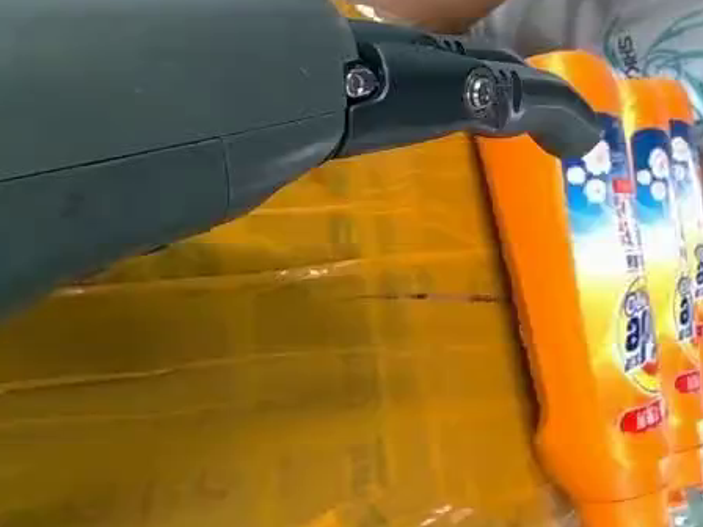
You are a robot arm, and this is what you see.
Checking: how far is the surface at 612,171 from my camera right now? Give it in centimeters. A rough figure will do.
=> The distance from the camera to the surface at 612,171 is 33 centimeters.
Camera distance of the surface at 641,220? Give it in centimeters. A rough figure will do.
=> The image puts the surface at 641,220 at a depth of 37 centimeters.
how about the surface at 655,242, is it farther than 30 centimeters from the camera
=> Yes
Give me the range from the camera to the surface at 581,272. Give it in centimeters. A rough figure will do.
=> Relative to the camera, the surface at 581,272 sits at a depth of 32 centimeters.
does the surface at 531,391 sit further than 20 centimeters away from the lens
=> Yes
